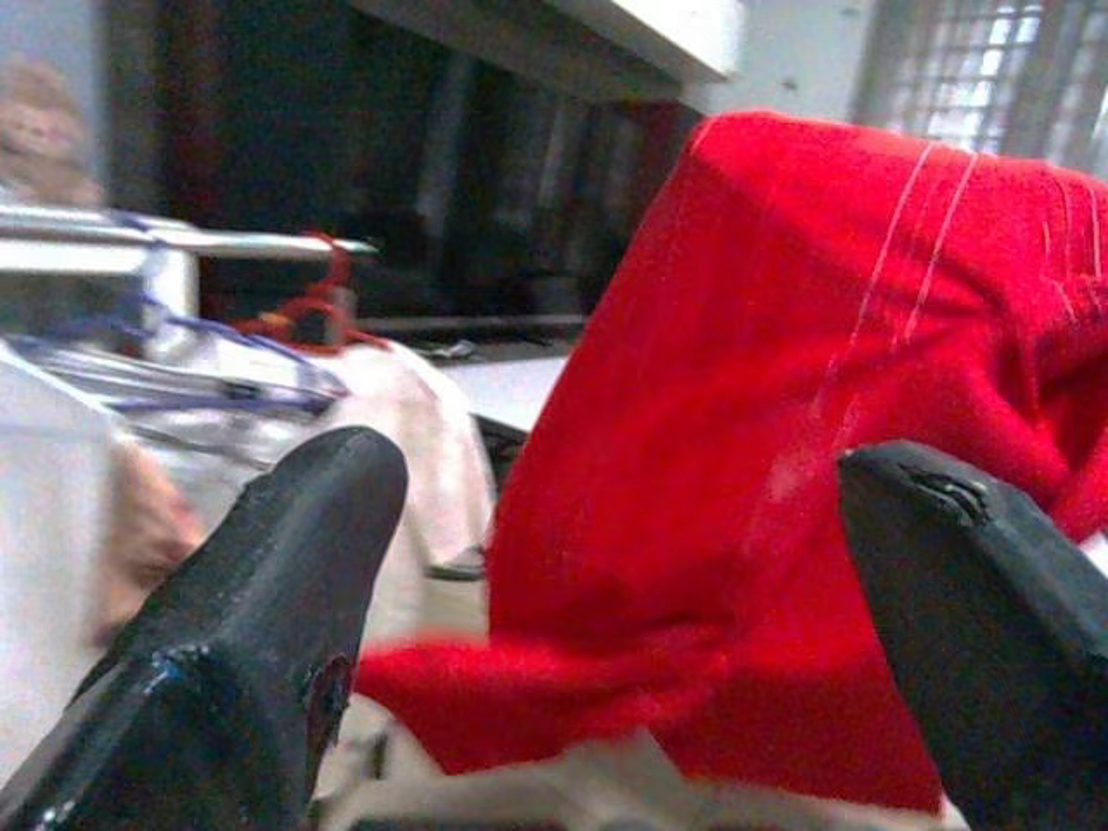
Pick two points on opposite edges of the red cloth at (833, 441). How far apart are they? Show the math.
Actual size ~ 26.9 cm
Edge pixels: (651, 730), (1011, 161)
Apparent size = sqrt((1011 - 651)**2 + (730 - 161)**2) = 673 px
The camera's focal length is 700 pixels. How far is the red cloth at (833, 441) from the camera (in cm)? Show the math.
Distance = focal length * actual size / apparent size = 700 * 26.9 / 673 = 28.0 cm
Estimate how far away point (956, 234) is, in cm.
25.1
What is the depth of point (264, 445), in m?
0.695
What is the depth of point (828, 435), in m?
0.224
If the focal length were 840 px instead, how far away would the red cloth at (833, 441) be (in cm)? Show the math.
Distance = focal length * actual size / apparent size = 840 * 26.9 / 673 = 33.6 cm
